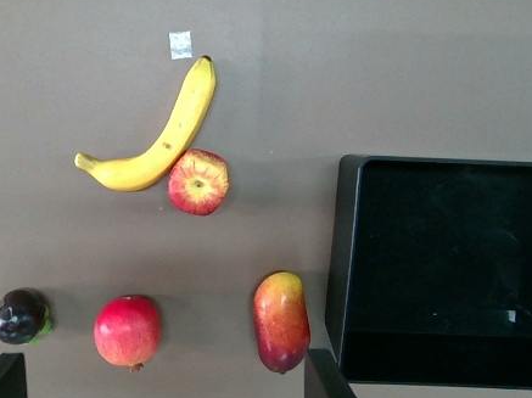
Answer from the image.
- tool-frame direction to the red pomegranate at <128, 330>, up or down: Down.
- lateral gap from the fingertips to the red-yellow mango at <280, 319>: Right 102 mm.
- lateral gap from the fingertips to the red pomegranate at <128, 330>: Left 69 mm.
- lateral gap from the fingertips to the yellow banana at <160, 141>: Left 33 mm.
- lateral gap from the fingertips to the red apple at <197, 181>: Right 9 mm.
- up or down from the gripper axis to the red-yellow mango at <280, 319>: Down.
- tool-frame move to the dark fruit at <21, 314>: Left 195 mm / down 123 mm / forward 370 mm.
